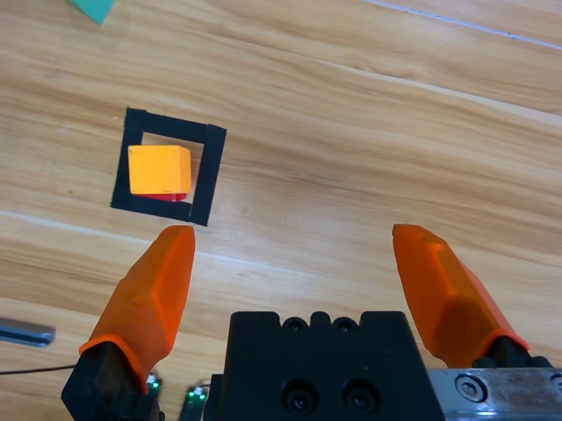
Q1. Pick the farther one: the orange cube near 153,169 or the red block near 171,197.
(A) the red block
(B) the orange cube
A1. A

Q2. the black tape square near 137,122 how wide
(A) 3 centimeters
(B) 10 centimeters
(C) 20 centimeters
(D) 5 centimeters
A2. B

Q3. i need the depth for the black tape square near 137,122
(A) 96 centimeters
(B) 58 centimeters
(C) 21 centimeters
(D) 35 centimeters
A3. D

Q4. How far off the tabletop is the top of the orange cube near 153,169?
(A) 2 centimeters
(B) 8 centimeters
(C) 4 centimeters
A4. B

